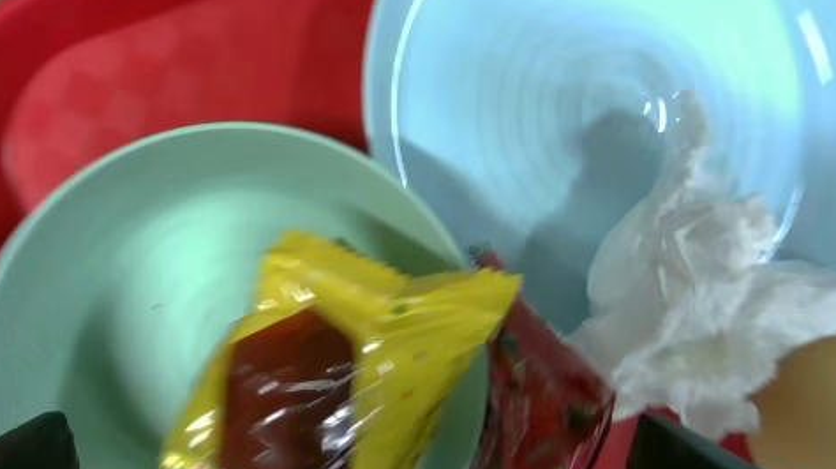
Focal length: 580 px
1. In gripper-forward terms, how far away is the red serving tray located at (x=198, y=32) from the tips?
4.6 inches
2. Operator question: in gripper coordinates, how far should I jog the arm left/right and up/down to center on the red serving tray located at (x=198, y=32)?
Left 1.9 inches and up 2.0 inches
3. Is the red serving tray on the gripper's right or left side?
Left
